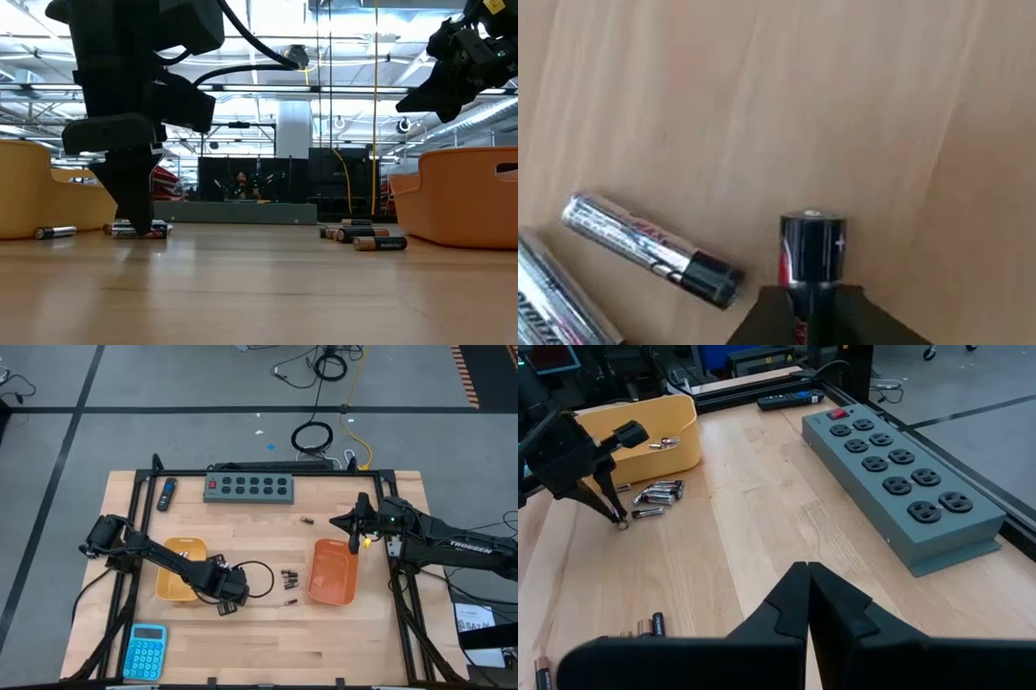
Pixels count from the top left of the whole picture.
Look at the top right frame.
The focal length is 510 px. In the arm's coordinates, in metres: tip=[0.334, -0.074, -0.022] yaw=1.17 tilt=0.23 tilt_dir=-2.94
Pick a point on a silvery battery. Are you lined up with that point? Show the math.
Silvery battery: at (808, 314)
Spot straight below the gripper: (820, 313)
Offset right in the picture ~ -0.002 m
Offset up in the picture ~ 0.005 m
Picture right, in the arm's axes = (cos(yaw), sin(yaw)) = (cos(1.17), sin(1.17)) = (0.390, 0.921)
Picture up, in the arm's axes = (-sin(yaw), cos(yaw)) = (-0.921, 0.390)
Move = offset right * picture right + offset up * picture up = -0.002 * (0.390, 0.921) + 0.005 * (-0.921, 0.390) = (-0.005, 0.000) m
Goal = tip + move = (0.334, -0.074) + (-0.005, 0.000) = (0.329, -0.074) m
Length of the move = sqrt((-0.005)**2 + 0.000**2) = 0.005 m
Lined up (within 0.02 m)? 0.005 < 0.02, so yes
